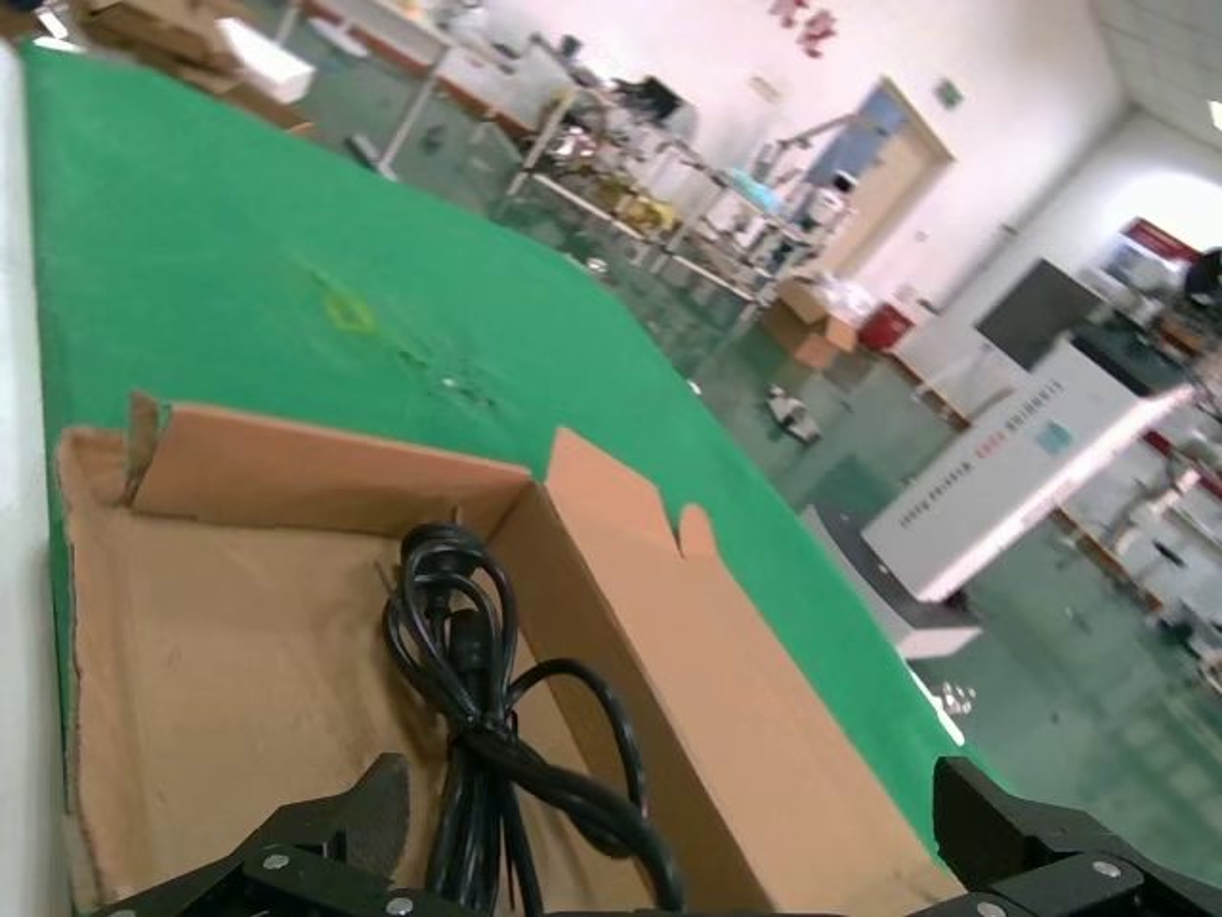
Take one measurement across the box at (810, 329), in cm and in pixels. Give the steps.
True span: about 62.1 cm
Edges: (777, 295), (835, 356)
Span in the image = sqrt((835 - 777)^2 + (356 - 295)^2) = 84 px
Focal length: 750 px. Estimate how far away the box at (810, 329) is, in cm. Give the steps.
Depth = focal length * true span / span in the image = 750 * 62.1 / 84 = 554.5 cm
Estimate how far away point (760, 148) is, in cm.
581.3
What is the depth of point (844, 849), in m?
0.371
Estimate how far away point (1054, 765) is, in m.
2.810
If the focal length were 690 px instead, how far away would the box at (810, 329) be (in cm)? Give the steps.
Depth = focal length * true span / span in the image = 690 * 62.1 / 84 = 510.1 cm
